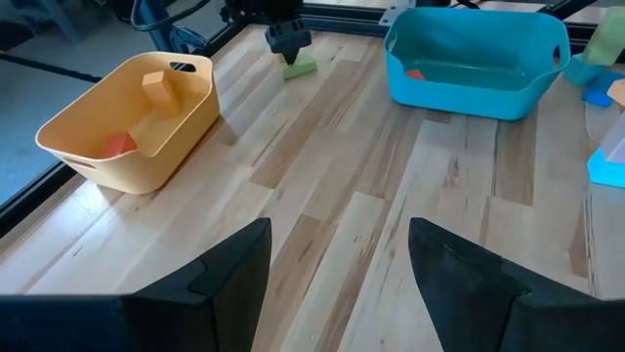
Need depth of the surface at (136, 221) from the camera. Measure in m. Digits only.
0.366
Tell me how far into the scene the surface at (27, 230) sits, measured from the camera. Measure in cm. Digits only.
37.5
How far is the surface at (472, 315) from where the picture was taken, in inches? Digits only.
2.8
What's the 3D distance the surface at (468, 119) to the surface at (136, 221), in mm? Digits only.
430
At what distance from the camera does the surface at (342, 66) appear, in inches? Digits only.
20.8
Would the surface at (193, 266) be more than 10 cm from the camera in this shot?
No.
